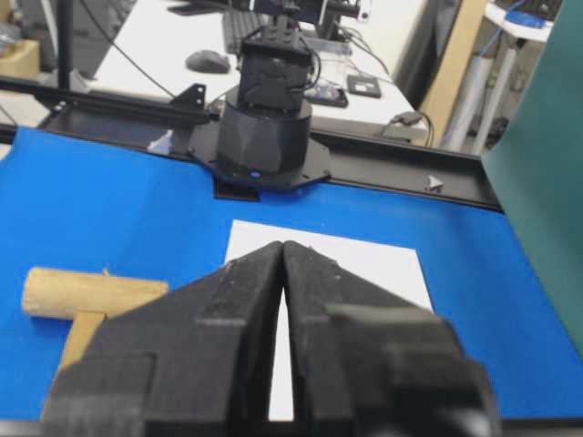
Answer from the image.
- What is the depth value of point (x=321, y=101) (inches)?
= 48.2
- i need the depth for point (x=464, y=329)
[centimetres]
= 57.6
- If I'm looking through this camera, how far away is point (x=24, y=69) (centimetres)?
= 258.4
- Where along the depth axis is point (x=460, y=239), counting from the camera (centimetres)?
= 72.4
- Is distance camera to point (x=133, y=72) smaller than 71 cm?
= No.
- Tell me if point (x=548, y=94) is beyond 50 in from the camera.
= No.
